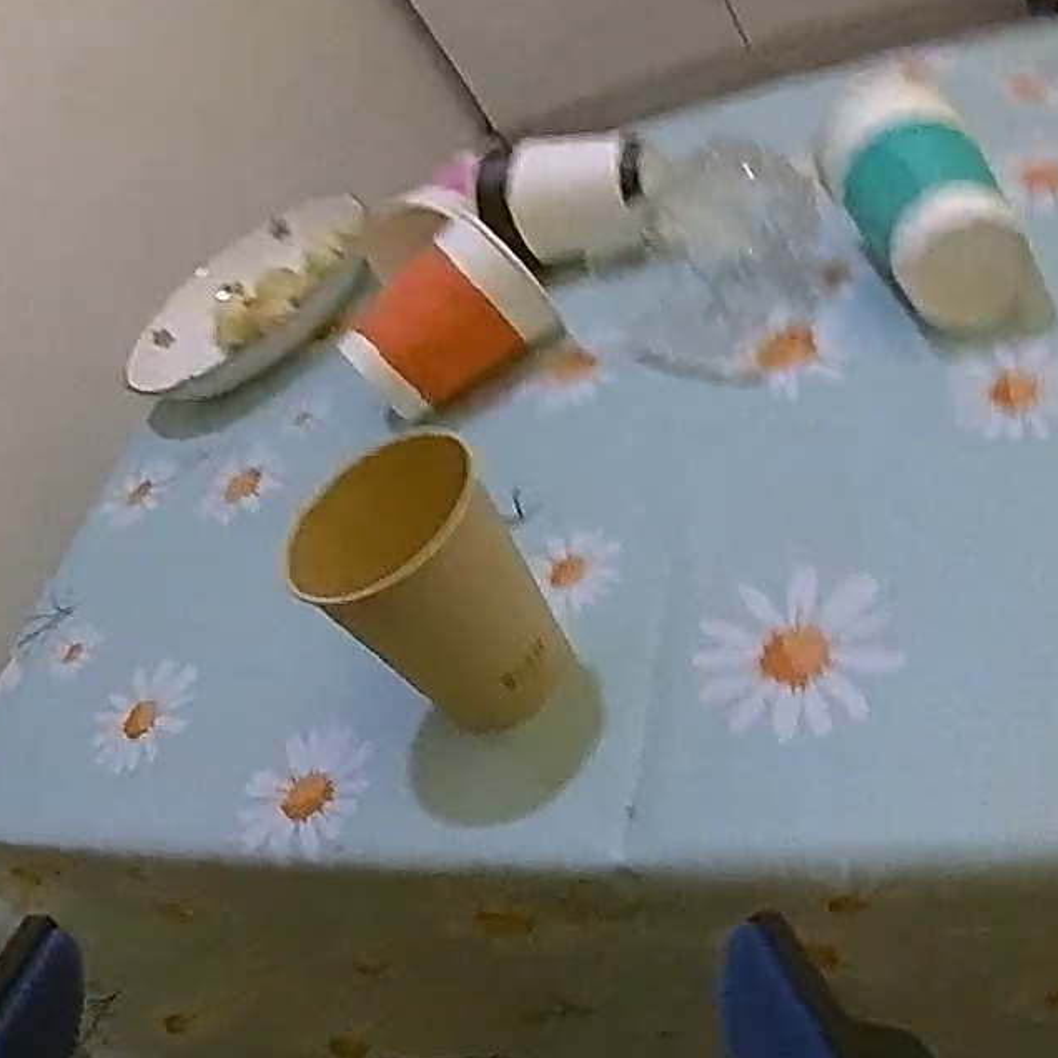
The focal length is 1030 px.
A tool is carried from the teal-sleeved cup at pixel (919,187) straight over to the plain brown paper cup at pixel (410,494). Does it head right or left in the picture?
Left
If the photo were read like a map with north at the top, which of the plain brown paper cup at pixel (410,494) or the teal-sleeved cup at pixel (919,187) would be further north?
The teal-sleeved cup
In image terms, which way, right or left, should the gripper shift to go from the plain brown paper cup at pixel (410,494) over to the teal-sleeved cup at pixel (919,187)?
Right
